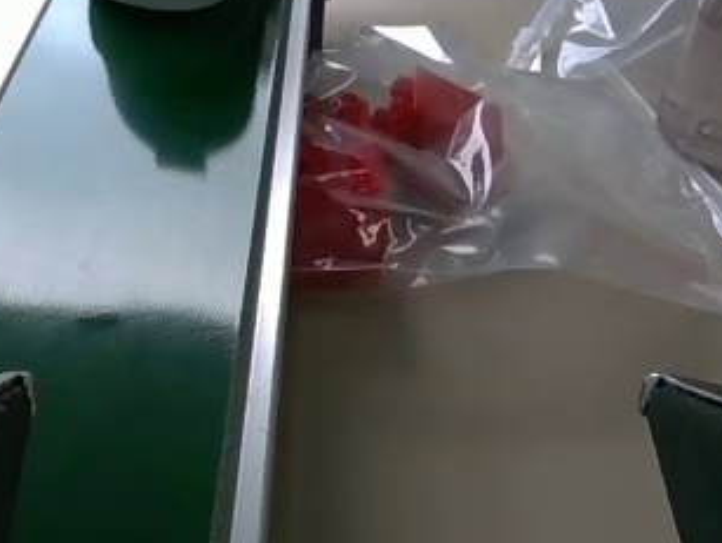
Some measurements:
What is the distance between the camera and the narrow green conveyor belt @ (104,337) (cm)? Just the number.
18.9
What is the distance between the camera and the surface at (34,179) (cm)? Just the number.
22.7
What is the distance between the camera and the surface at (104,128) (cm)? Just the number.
24.6
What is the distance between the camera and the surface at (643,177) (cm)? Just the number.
36.7
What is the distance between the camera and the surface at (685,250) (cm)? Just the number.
33.6
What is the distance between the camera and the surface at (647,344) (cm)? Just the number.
30.0
